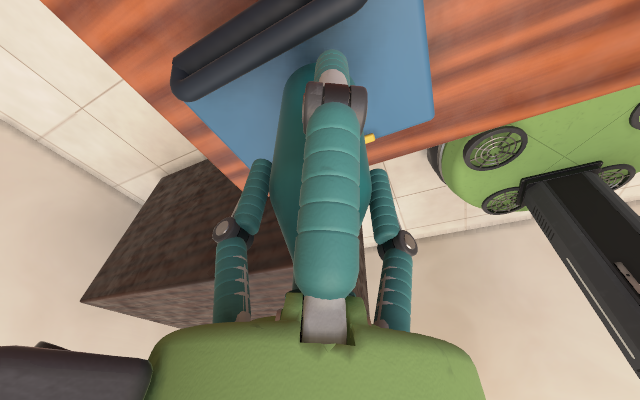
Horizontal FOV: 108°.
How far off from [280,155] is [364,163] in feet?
0.150

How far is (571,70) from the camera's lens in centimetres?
26.0

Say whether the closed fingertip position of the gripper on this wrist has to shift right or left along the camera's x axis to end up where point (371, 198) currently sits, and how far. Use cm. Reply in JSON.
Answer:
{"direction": "right", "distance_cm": 2.8}

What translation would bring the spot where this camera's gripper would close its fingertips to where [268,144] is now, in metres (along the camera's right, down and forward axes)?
(-0.060, -0.038, 0.140)

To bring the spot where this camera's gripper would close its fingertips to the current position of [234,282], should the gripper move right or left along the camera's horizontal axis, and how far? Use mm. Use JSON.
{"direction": "left", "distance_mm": 36}

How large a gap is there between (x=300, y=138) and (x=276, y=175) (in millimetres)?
23

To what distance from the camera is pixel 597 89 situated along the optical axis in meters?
0.274

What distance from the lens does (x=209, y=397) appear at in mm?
34

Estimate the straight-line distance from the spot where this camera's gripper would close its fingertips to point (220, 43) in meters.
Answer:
0.122

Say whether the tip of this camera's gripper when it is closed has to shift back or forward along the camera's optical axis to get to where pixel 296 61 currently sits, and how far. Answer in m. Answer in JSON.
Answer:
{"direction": "forward", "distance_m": 0.069}

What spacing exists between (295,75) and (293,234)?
0.385ft

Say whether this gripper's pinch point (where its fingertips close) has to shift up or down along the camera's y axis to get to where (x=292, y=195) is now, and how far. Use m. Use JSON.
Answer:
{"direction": "down", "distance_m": 0.023}

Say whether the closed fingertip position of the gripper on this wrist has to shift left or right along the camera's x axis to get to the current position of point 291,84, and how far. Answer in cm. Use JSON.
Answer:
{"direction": "left", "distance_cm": 2.1}

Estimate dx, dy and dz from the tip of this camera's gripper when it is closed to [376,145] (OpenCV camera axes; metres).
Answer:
(0.082, -0.056, 0.220)

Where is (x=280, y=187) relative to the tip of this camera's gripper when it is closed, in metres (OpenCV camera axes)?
(-0.021, 0.019, -0.010)

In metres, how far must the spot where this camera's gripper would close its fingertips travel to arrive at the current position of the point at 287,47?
0.079

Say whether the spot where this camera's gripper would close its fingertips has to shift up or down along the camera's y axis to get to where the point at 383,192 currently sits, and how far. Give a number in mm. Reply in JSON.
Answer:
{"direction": "down", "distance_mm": 21}

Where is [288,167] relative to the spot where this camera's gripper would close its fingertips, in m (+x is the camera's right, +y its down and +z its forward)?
(-0.017, 0.009, -0.012)

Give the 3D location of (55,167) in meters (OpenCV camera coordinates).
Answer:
(-1.102, -0.135, 0.980)

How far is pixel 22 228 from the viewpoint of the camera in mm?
858
